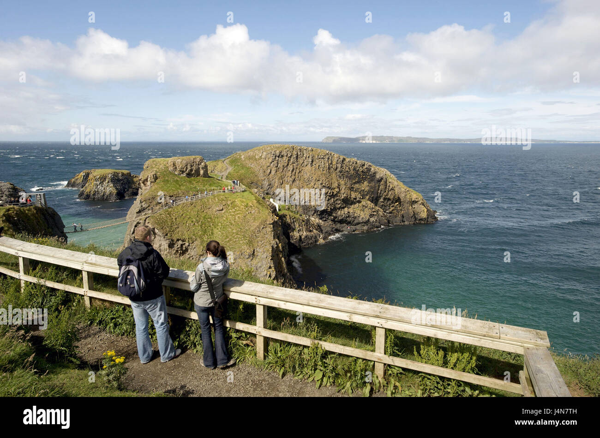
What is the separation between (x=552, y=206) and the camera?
7306 cm

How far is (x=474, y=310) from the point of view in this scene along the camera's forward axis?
29.3 metres

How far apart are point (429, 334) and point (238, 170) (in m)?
55.5

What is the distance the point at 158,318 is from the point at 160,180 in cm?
3411

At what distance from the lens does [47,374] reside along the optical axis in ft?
18.0

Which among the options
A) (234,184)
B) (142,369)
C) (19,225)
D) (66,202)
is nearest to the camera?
(142,369)

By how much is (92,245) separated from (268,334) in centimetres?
922

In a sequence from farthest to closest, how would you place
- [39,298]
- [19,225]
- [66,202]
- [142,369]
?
[66,202] → [19,225] → [39,298] → [142,369]

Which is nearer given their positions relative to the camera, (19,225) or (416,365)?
(416,365)

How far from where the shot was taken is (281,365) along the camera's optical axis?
6.23m

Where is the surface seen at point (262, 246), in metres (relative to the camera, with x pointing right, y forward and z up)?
(-3.41, 31.14, -2.49)

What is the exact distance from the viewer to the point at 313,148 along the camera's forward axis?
2356 inches

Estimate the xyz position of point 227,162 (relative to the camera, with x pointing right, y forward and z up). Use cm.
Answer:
(-1293, 6159, 1004)

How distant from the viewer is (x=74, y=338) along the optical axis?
6.82 metres

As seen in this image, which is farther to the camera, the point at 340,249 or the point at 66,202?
the point at 66,202

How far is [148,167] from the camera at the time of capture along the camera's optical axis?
130 feet

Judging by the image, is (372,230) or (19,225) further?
(372,230)

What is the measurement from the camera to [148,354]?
6430 millimetres

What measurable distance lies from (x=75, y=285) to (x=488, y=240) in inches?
2099

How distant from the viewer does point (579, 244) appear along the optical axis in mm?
47625

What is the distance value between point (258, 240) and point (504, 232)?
42.5m

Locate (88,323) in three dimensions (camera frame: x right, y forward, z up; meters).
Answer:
(-4.59, 7.46, -2.28)

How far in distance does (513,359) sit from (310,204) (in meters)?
49.6
